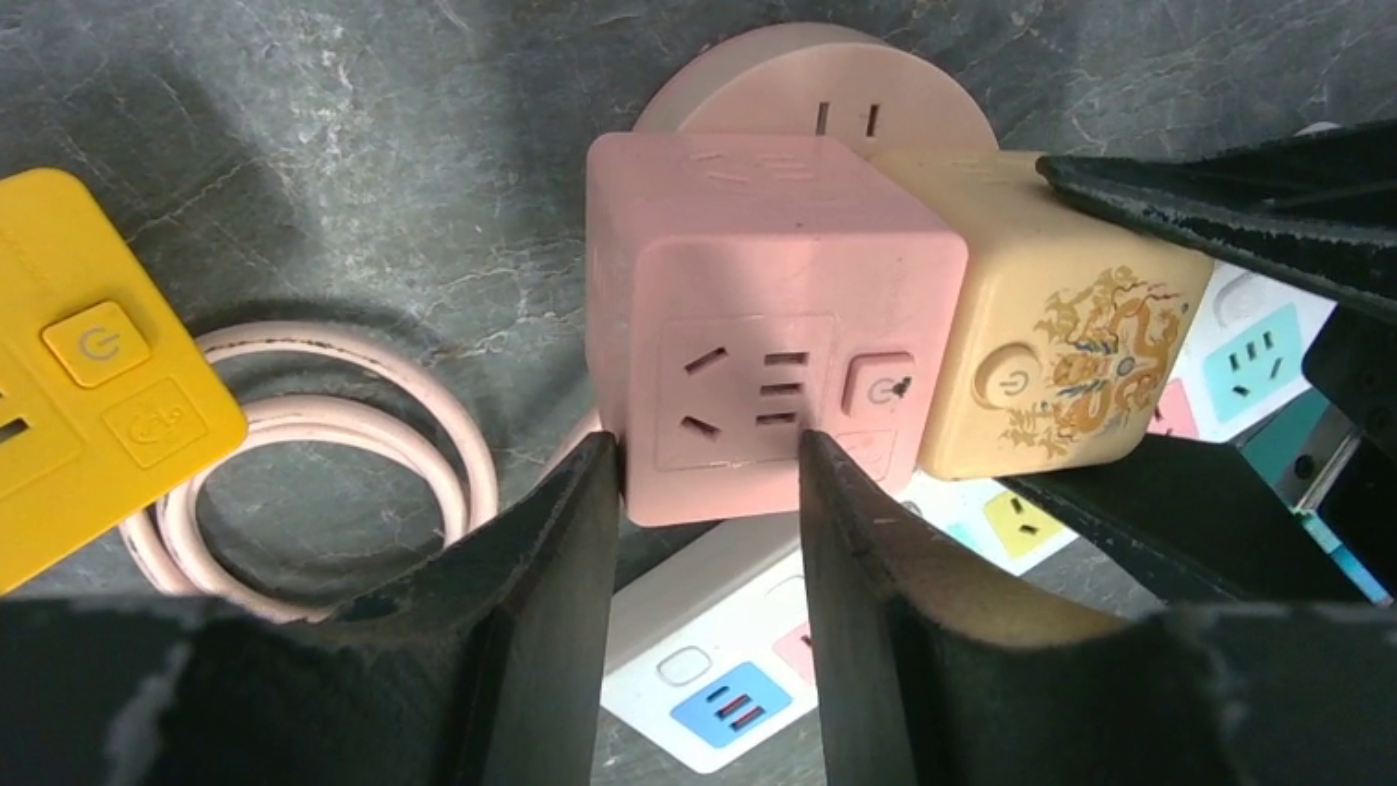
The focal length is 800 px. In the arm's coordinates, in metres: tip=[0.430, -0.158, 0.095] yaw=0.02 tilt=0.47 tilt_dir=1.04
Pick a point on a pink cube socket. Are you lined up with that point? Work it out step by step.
Pink cube socket: at (763, 351)
Where the gripper would land: (706, 445)
Gap right in the picture ≈ 0.008 m
Gap up in the picture ≈ 0.022 m
Picture right, in the arm's axes = (cos(yaw), sin(yaw)) = (cos(0.02), sin(0.02)) = (1.000, 0.020)
Picture up, in the arm's axes = (-sin(yaw), cos(yaw)) = (-0.020, 1.000)
Move = gap right * picture right + gap up * picture up = 0.008 * (1.000, 0.020) + 0.022 * (-0.020, 1.000) = (0.008, 0.022) m
Target = tip + move = (0.430, -0.158) + (0.008, 0.022) = (0.438, -0.136) m
Length of the move = sqrt(0.008^2 + 0.022^2) = 0.023 m
Lined up (within 0.02 m)? 0.023 >= 0.02, so no
